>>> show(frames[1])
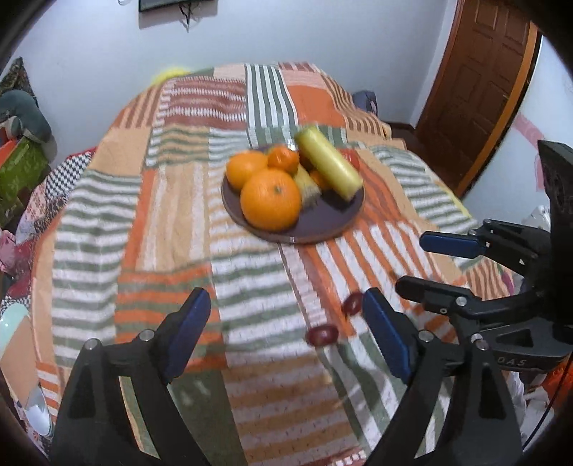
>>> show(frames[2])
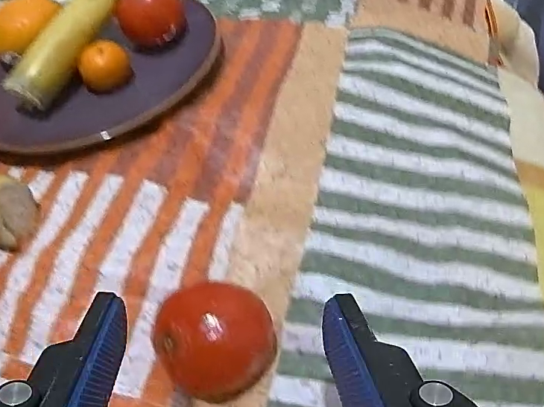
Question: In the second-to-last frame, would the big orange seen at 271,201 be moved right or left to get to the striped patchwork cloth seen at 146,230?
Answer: left

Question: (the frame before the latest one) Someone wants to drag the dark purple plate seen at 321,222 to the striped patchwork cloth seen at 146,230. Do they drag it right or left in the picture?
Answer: left

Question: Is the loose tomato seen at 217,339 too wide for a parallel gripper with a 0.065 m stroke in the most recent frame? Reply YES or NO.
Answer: NO

